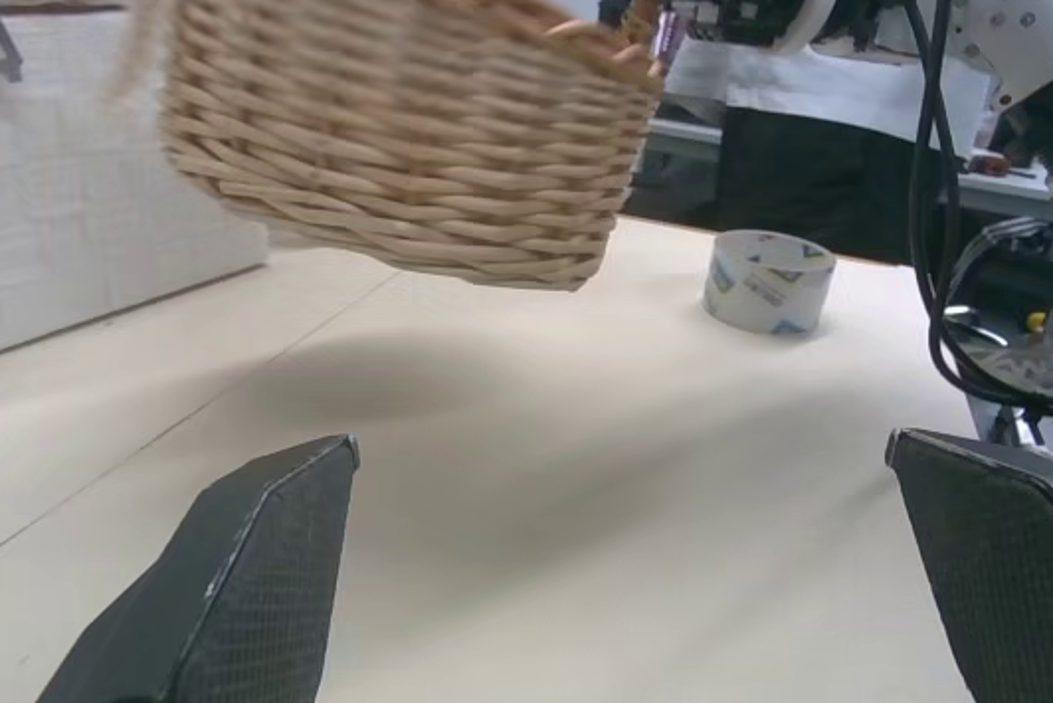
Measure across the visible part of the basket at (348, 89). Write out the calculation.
True size ≈ 17.2 cm
Edges: (172, 27), (626, 187)
Size in pixels = √((626 − 172)² + (187 − 27)²) = 481 px
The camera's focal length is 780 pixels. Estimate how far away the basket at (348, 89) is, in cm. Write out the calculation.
Distance = focal length × true size ÷ size in pixels = 780 × 17.2 ÷ 481 = 27.9 cm
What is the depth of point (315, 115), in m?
0.27
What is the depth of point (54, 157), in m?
0.40
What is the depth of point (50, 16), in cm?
37.8
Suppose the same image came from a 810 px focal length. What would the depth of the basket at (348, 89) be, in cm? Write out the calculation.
Distance = focal length × true size ÷ size in pixels = 810 × 17.2 ÷ 481 = 29.0 cm
